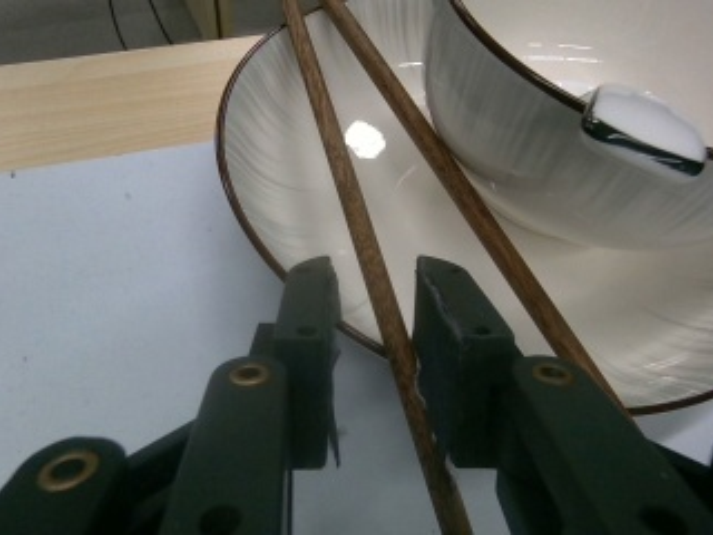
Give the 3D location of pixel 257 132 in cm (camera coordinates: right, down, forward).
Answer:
(-3.3, -4.4, 15.6)

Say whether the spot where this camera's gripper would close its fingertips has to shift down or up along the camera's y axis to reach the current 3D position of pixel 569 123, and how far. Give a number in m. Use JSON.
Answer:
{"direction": "up", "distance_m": 0.037}

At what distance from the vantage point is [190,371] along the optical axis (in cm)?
13.0

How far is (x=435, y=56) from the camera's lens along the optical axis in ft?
0.42

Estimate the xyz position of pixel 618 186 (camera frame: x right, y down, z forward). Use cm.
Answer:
(5.7, -1.8, 10.8)

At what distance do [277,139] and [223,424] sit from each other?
4.81 inches

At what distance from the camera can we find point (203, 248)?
15.3 cm

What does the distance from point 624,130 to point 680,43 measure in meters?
0.12

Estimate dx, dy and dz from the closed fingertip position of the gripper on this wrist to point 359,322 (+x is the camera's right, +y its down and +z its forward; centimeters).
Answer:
(-0.2, 0.6, 0.7)

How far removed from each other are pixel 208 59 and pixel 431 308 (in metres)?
0.21

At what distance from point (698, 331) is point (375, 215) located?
0.10m

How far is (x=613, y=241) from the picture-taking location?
130 millimetres

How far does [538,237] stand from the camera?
0.17m

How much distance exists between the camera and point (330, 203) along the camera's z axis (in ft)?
0.53

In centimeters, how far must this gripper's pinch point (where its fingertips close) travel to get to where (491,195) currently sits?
4.7

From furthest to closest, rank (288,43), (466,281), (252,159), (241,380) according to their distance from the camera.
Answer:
(288,43) → (252,159) → (466,281) → (241,380)

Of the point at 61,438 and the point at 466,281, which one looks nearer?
the point at 466,281

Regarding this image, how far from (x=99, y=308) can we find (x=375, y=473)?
0.09 metres

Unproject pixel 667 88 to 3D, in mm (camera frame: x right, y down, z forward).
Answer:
(101, -58, 163)

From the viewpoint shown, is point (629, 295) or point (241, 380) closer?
point (241, 380)

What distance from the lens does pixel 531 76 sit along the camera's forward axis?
10.1cm

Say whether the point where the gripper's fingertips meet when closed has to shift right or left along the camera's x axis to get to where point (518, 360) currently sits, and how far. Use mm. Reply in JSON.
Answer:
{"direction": "right", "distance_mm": 22}

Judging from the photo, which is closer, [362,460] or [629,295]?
[362,460]

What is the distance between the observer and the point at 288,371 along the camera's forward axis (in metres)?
0.07

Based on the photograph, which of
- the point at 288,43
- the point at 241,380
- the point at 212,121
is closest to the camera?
the point at 241,380

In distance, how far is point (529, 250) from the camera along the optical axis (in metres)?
0.16

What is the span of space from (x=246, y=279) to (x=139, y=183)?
0.05 metres
